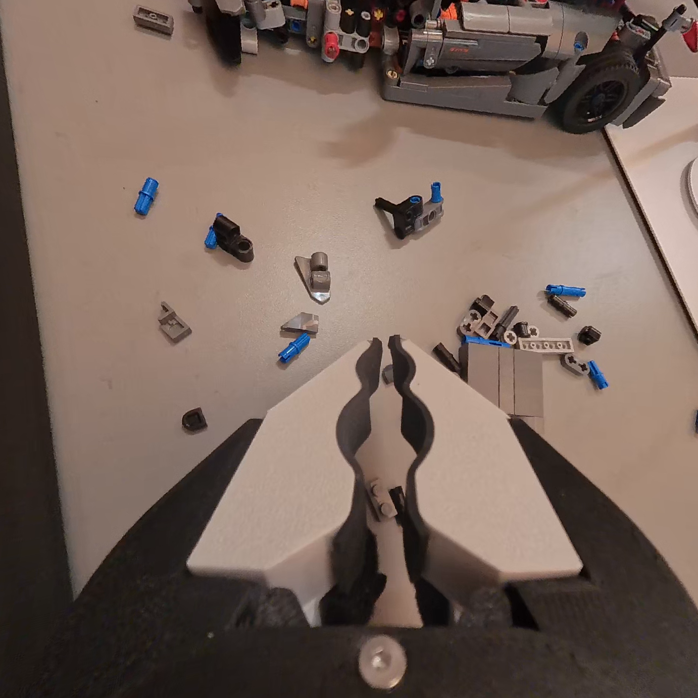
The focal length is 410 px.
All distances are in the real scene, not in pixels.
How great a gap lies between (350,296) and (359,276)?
12mm

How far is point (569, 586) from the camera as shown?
0.056 m

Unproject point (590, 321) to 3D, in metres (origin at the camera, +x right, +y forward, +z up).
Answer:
(0.136, 0.217, 0.014)

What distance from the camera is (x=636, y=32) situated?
8.86 inches

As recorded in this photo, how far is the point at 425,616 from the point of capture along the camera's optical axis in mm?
151

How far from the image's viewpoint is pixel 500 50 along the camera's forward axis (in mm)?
217

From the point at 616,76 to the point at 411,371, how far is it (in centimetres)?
24.1

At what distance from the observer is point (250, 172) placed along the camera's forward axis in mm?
207

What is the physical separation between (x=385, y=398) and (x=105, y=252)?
0.130 m

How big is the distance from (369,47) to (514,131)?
9.8 cm

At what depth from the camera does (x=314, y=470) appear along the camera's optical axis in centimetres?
8.0

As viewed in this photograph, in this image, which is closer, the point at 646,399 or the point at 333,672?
the point at 333,672

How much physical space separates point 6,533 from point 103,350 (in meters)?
0.067

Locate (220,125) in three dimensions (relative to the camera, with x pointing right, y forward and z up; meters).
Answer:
(-0.060, 0.213, 0.106)

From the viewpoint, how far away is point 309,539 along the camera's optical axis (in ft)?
0.216

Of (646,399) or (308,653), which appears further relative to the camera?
(646,399)

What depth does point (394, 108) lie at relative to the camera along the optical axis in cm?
24.0

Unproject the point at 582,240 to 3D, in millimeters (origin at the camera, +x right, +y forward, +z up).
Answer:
(141, 236, 64)

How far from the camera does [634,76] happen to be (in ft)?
0.752

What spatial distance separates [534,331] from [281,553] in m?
0.181
